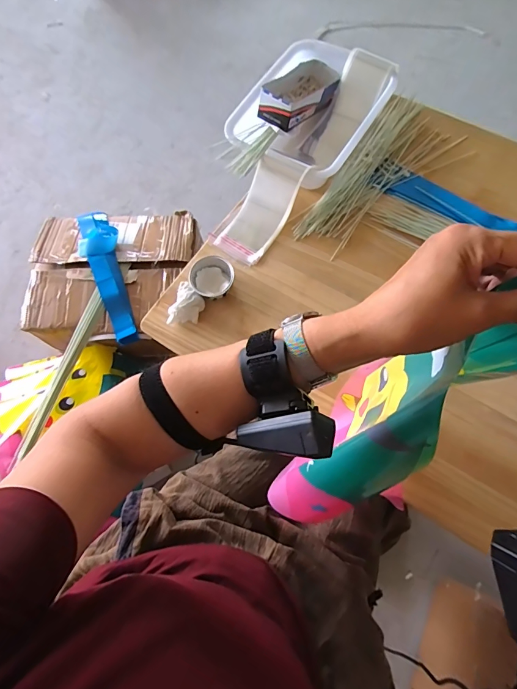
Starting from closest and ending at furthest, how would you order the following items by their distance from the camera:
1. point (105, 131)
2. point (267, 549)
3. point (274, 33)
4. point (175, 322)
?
point (267, 549) < point (175, 322) < point (105, 131) < point (274, 33)

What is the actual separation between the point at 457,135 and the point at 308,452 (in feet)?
2.946

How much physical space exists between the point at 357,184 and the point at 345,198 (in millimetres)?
42

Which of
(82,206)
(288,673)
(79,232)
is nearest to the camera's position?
(288,673)

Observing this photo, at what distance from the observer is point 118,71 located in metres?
1.848

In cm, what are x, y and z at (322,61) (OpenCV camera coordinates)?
(14.4, -63.2, 85.3)

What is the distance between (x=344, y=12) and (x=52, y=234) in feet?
6.307

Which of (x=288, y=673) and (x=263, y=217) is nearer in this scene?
(x=288, y=673)

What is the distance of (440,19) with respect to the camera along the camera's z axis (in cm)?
185.6

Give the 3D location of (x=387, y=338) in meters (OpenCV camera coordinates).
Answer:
(0.081, -0.004, 0.240)

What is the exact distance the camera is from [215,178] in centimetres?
152.8

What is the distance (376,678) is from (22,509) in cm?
48.2

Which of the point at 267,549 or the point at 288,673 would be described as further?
the point at 267,549

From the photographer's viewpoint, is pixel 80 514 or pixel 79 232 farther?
pixel 79 232

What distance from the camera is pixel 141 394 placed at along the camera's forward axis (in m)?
0.297

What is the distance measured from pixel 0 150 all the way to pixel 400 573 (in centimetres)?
209.5

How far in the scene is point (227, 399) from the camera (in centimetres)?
28.0

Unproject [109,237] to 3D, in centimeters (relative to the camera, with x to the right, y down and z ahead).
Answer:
(-38.5, -27.7, 98.9)

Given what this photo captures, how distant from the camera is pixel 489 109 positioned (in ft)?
5.390

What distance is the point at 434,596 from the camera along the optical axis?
1.001m

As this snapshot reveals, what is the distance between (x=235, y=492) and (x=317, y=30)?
2209 mm

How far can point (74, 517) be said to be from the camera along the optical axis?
0.254m

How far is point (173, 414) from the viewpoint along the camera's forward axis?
297 mm
